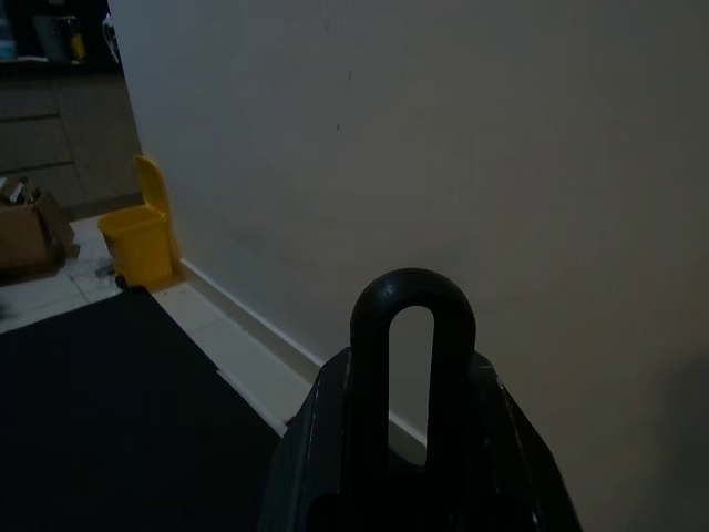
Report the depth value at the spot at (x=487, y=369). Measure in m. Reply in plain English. Seen from the camera, the spot at (x=487, y=369) lies at a depth of 0.090 m.
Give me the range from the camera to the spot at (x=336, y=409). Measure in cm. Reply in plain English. Relative to the camera, the spot at (x=336, y=409) sits at a depth of 7.5 cm.
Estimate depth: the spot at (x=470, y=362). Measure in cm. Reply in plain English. In this image, the depth of the spot at (x=470, y=362) is roughly 8.3 cm.
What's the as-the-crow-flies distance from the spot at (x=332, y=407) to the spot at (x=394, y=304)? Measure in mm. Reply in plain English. Straight-line distance, the spot at (x=332, y=407) to the spot at (x=394, y=304): 21 mm.
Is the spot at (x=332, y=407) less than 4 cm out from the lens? nope
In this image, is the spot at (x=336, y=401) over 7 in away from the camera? nope
